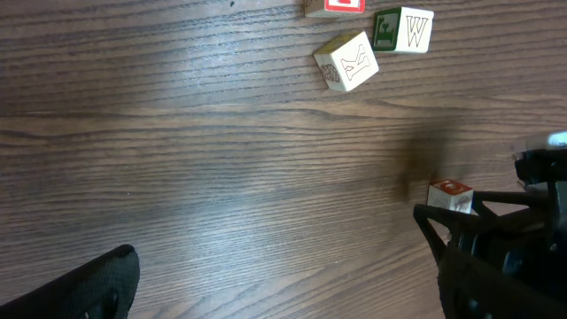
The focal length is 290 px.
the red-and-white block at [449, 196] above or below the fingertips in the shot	above
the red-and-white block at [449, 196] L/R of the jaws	right
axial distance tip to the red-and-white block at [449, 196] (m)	0.167
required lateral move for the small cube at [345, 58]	right
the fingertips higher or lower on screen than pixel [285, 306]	higher
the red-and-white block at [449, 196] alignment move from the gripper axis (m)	right 0.163, down 0.084
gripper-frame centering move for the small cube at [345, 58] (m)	right 0.042, up 0.049
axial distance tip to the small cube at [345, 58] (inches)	5.3
